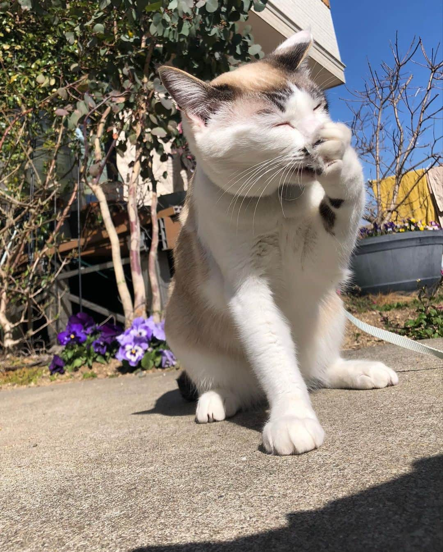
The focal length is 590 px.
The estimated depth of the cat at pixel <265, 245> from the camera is five hundred eight millimetres.
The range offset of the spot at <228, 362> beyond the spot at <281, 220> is seventy-eight millimetres.
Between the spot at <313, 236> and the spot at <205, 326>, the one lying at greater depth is the spot at <205, 326>.
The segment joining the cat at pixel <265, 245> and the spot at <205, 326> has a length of one hundred twenty-six millimetres.
